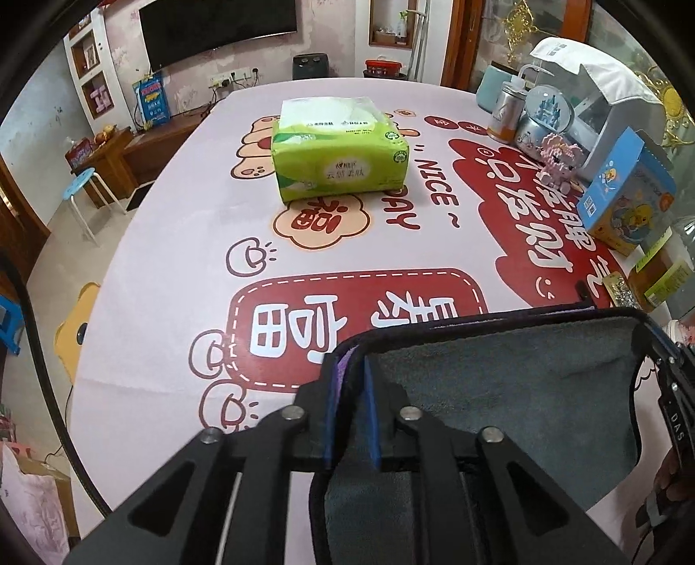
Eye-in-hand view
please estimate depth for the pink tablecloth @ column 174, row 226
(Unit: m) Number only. 0.255
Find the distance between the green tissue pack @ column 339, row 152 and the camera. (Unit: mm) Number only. 223
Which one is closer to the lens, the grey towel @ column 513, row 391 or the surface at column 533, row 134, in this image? grey towel @ column 513, row 391
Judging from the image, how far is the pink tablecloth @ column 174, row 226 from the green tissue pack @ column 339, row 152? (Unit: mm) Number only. 202
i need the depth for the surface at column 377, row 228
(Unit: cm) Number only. 24.9
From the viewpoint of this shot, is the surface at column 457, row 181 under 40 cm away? yes
